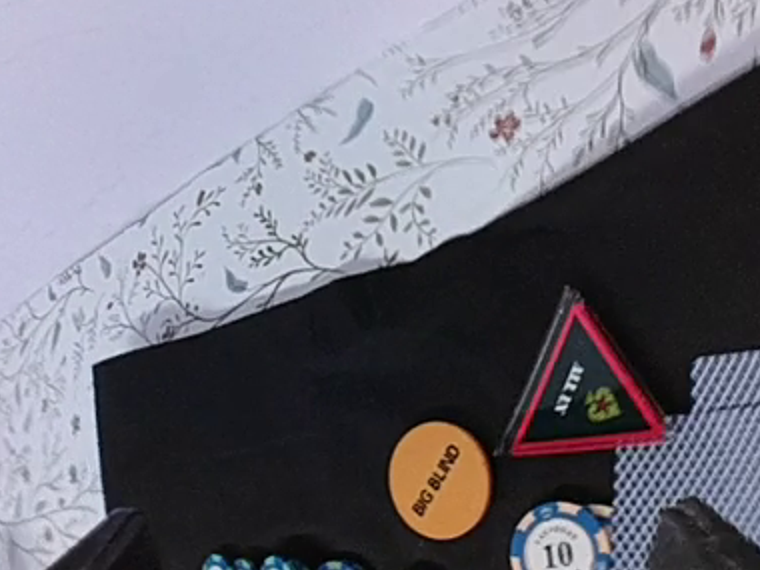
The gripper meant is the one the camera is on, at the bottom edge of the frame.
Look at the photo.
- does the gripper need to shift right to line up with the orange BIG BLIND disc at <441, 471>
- yes
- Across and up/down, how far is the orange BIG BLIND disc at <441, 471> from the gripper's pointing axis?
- right by 1.7 cm and down by 12.0 cm
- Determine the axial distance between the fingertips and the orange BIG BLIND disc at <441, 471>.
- 12.4 cm
